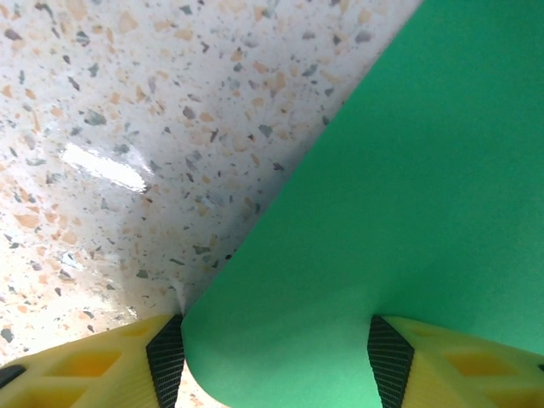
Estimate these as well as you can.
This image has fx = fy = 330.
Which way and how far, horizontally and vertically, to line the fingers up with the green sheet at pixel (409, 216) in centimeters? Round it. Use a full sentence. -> The planar move that aligns the end effector with the green sheet at pixel (409, 216) is 3cm right and 4cm up.
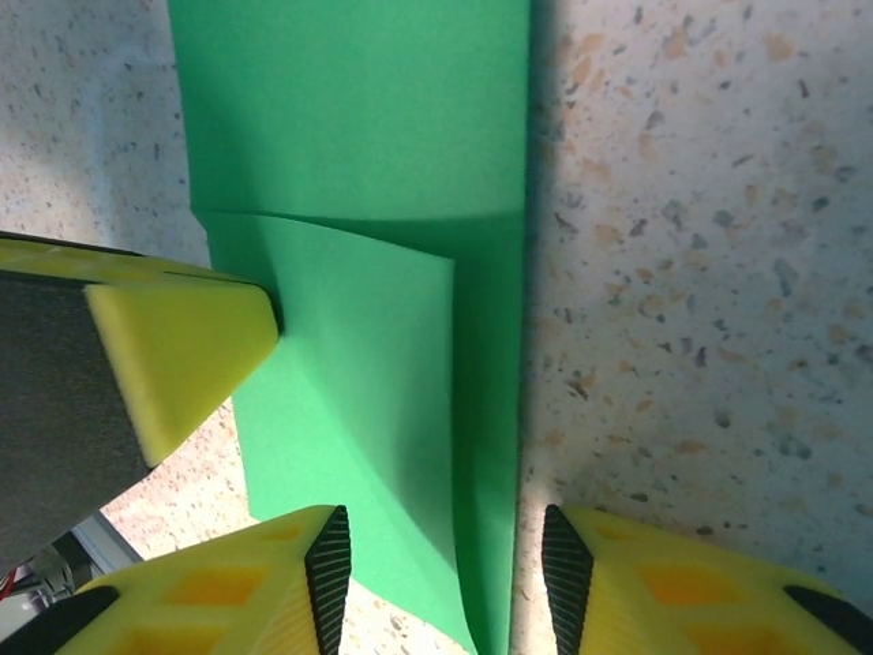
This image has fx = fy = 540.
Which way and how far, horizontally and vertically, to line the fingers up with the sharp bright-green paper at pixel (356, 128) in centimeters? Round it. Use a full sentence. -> The planar move that aligns the end effector with the sharp bright-green paper at pixel (356, 128) is 2cm left and 6cm up.
